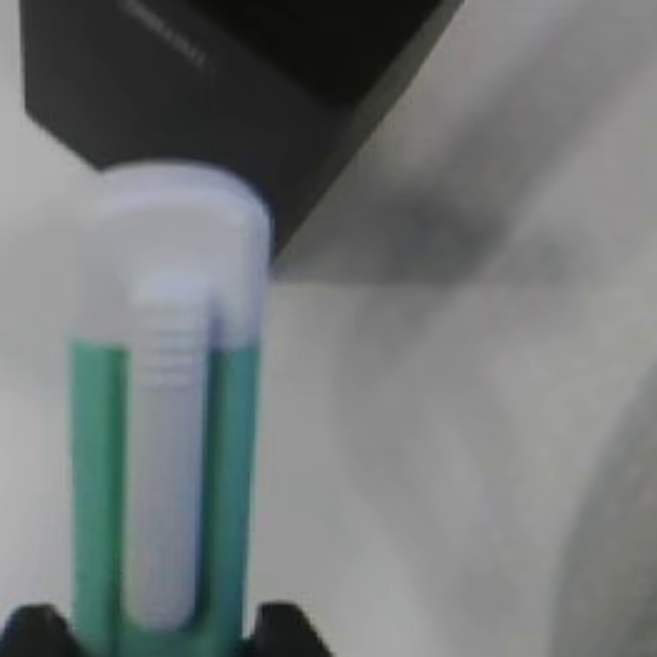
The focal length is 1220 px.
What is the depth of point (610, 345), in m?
0.304
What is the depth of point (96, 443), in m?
0.099
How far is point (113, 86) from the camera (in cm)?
25.1
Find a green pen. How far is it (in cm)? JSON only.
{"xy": [181, 233], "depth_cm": 9.4}
